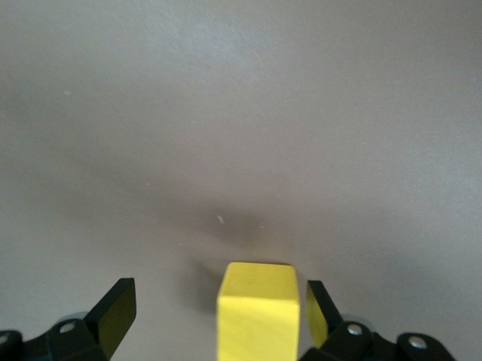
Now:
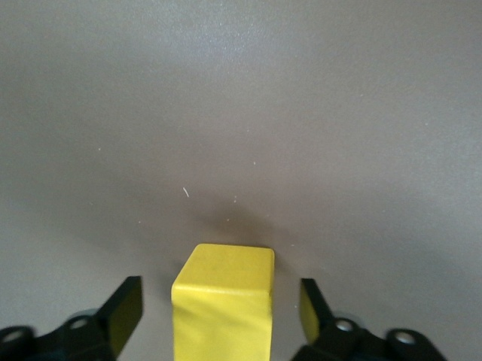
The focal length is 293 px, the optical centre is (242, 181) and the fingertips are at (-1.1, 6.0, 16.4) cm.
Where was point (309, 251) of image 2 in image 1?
[323, 267]
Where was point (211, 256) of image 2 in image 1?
[244, 273]
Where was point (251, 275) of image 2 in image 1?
[279, 288]
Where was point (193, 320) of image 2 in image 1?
[234, 326]
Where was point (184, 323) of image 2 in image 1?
[228, 328]
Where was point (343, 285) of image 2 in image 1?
[352, 295]
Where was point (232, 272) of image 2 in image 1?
[263, 285]
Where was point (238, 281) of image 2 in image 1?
[269, 293]
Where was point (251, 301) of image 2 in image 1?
[281, 309]
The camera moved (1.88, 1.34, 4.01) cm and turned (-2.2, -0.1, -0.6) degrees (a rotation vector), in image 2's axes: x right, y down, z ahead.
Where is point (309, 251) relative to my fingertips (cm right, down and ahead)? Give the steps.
In image 1: (323, 267)
Lens distortion: small
With the camera's turn undone = (323, 267) rotated by (2.2, 0.1, 0.6) degrees = (322, 256)
Shift in x = 322 - 309 = 13 px
Pixels from centre = 322 - 242 = 80 px
Depth = (focal length × move right - pixels from centre × move ahead) / shift = (293 × 1.88 - 80 × 4.01) / 13 = (550.84 - 320.8) / 13 = 230.04 / 13 = 17.7 cm
Right of the camera = (x - centre x) × depth / focal length = (309 - 242) × 17.7 / 293 = 4.0 cm
Down from the camera = (y - centre y) × depth / focal length = (251 - 181) × 17.7 / 293 = 4.2 cm
From the fingertips = (right, down, depth) - fingertips = (4.0, 4.2, 17.7) - (-1.1, 6.0, 16.4) = (5.1, -1.8, 1.3) cm
Would the fingertips close on that exact spot? no
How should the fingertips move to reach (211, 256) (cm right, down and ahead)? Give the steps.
In image 1: (244, 273)
Lens distortion: small
With the camera's turn undone = (244, 273) rotated by (2.2, 0.1, 0.6) degrees = (244, 261)
Shift in x = 244 - 211 = 33 px
Pixels from centre = 244 - 242 = 2 px
Depth = (focal length × move right - pixels from centre × move ahead) / shift = (293 × 1.88 - 2 × 4.01) / 33 = (550.84 - 8.02) / 33 = 542.82 / 33 = 16.4 cm
Right of the camera = (x - centre x) × depth / focal length = (211 - 242) × 16.4 / 293 = -1.7 cm
Down from the camera = (y - centre y) × depth / focal length = (256 - 181) × 16.4 / 293 = 4.2 cm
From the fingertips = (right, down, depth) - fingertips = (-1.7, 4.2, 16.4) - (-1.1, 6.0, 16.4) = (-0.6, -1.8, 0.0) cm
Would the fingertips close on that exact spot? maybe
